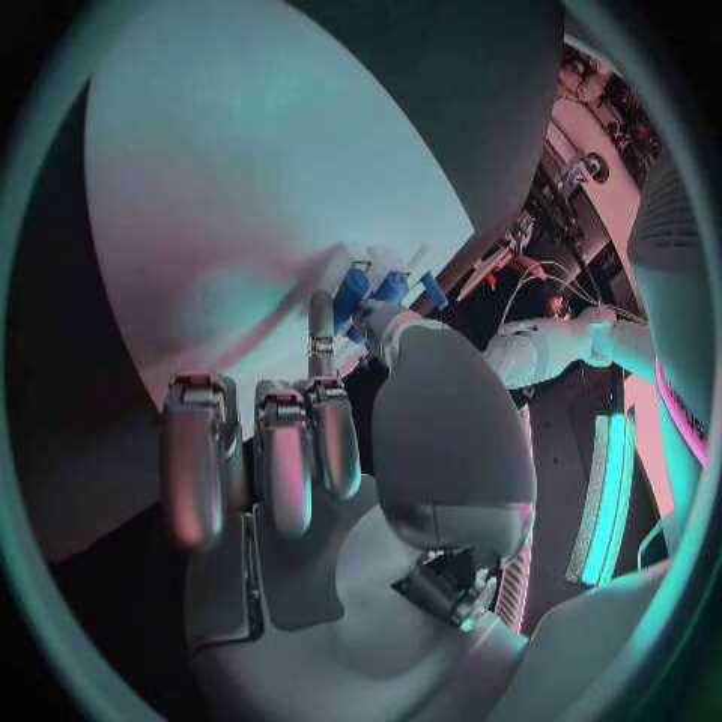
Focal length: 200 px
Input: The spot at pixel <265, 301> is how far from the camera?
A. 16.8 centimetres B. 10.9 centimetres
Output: B. 10.9 centimetres
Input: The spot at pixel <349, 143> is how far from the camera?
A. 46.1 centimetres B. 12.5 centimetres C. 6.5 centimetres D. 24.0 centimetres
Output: C. 6.5 centimetres
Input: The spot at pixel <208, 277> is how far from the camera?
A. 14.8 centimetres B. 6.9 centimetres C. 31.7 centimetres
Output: B. 6.9 centimetres
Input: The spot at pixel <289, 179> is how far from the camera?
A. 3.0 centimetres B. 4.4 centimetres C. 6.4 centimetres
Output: C. 6.4 centimetres
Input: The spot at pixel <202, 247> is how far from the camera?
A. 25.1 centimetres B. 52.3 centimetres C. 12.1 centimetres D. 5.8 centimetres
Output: D. 5.8 centimetres
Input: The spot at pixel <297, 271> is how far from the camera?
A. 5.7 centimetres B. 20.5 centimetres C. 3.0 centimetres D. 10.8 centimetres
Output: D. 10.8 centimetres
